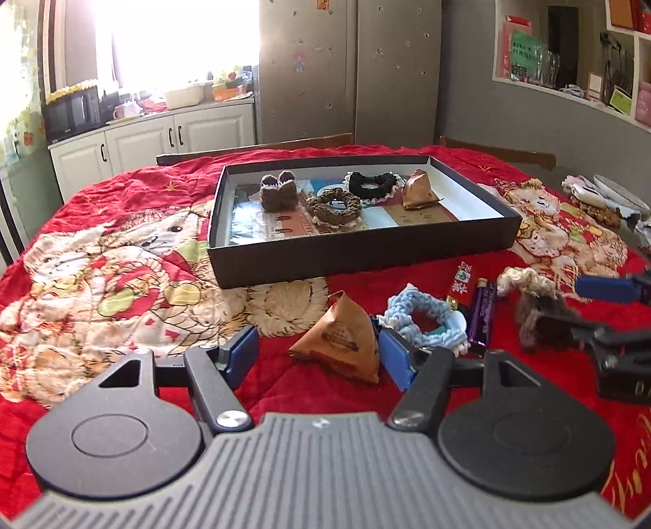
<question>Compare the spot at pixel (352,34) with the spot at pixel (259,361): which one is closer to the camera?</question>
<answer>The spot at pixel (259,361).</answer>
<question>The spot at pixel (467,98) is it farther from camera than the spot at pixel (173,367)? Yes or no?</question>
<answer>Yes.</answer>
<question>Please give distance of the spot at pixel (419,22) from the spot at pixel (467,98).</question>
<answer>18.1 inches.</answer>
